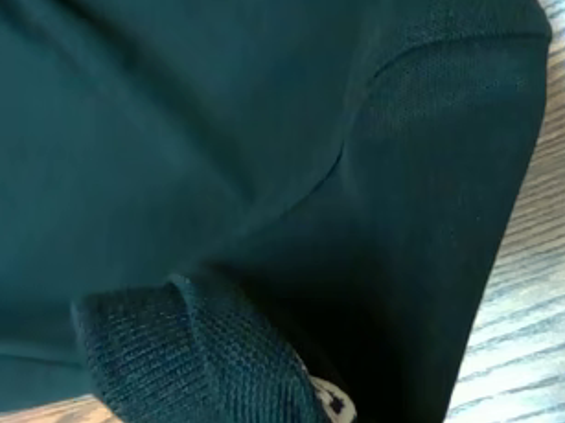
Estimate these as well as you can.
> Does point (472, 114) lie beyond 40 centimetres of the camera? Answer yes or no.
no
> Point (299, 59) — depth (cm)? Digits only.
24.4
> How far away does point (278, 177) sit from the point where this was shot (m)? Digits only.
0.259
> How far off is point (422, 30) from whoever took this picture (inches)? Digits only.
7.9
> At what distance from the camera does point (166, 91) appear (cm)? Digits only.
27.1
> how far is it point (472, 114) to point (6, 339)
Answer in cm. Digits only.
29.0
